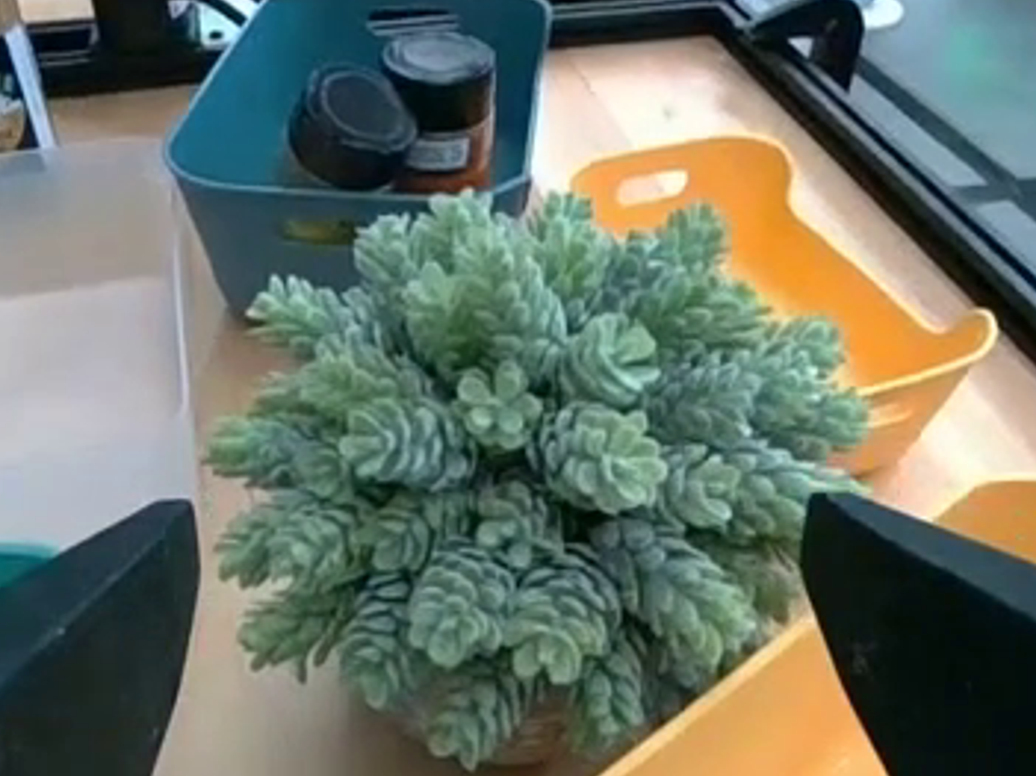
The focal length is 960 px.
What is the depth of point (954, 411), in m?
0.362
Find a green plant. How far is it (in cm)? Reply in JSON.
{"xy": [535, 479], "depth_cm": 19.7}
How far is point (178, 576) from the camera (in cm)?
10.2
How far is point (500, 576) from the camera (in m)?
0.187
